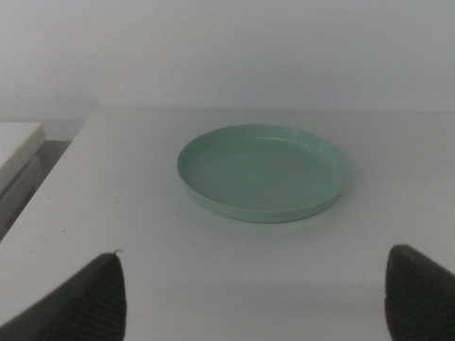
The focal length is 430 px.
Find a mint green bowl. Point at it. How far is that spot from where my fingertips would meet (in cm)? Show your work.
Where the fingertips would meet: at (255, 282), depth ≈ 11.9 cm
Mint green bowl: at (265, 173), depth ≈ 47.8 cm
Ahead = object depth − fingertip depth = 47.8 − 11.9 = 35.9 cm
Right of the fingertips ≈ 2.4 cm
Down from the fingertips ≈ -2.8 cm
Distance = √(ahead² + right² + down²) = √(35.9² + 2.4² + (-2.8)²) = 36.1 cm
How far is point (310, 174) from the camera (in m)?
0.476
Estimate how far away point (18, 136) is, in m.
0.544
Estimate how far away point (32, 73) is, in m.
0.604
